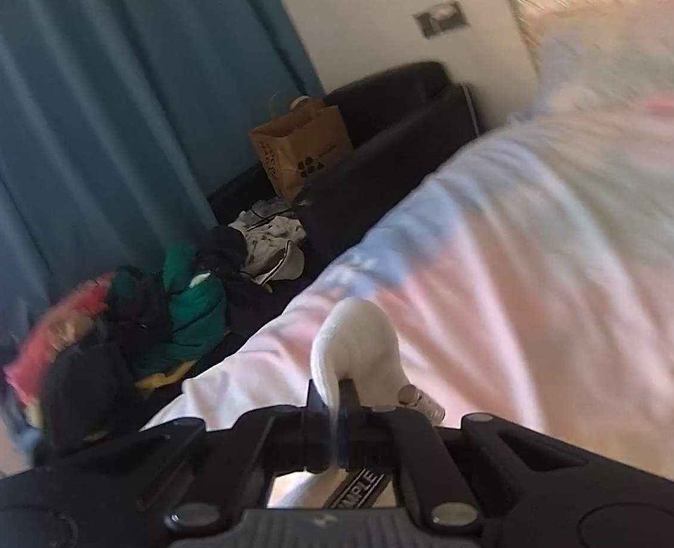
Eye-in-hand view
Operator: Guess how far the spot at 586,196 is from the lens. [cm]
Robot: Roughly 43.5 cm.
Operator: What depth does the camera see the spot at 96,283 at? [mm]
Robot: The spot at 96,283 sits about 1156 mm away.
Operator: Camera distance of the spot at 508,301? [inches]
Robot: Roughly 14.2 in from the viewpoint.
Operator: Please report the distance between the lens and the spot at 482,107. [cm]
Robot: The depth is 120.3 cm.
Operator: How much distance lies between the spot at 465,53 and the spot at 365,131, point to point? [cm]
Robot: approx 41.3 cm
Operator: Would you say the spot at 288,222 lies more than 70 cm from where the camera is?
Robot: Yes.
